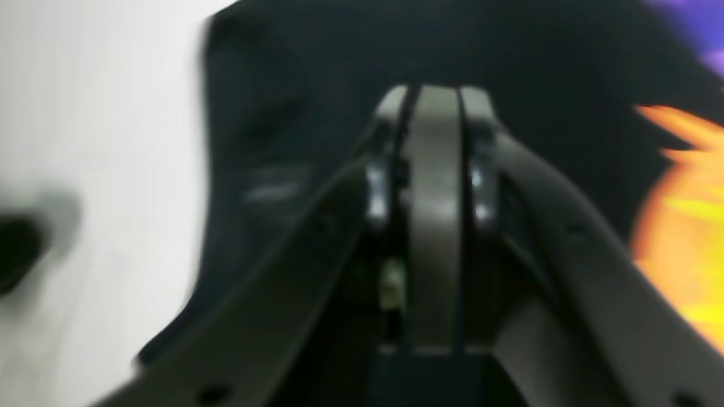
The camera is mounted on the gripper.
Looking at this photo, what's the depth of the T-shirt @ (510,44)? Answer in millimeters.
244 mm
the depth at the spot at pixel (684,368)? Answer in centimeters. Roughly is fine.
6 cm
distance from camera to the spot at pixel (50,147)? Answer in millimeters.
423 mm
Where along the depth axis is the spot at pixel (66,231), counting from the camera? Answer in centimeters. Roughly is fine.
41 cm
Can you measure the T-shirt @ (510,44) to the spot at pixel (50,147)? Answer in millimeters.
320 mm
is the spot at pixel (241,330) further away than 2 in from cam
yes
